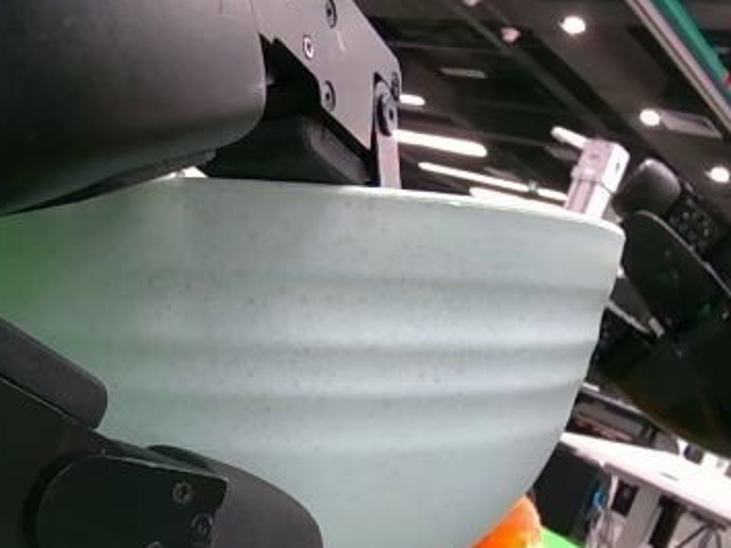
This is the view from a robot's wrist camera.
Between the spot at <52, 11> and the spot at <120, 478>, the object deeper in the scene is the spot at <120, 478>.
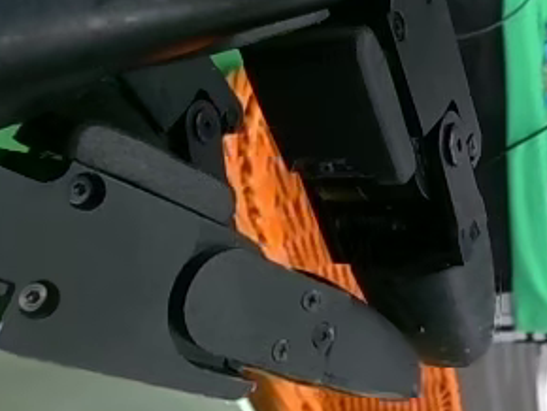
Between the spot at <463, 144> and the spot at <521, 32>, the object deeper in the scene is the spot at <521, 32>.
